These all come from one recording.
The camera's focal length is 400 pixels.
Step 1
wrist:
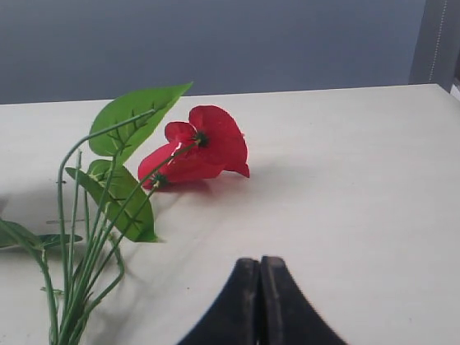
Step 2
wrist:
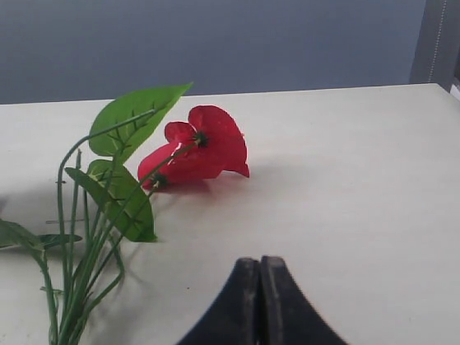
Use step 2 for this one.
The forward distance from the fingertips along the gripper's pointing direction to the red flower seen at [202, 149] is 29.8 centimeters.
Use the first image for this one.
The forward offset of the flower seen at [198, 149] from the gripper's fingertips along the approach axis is 29.9 centimeters.
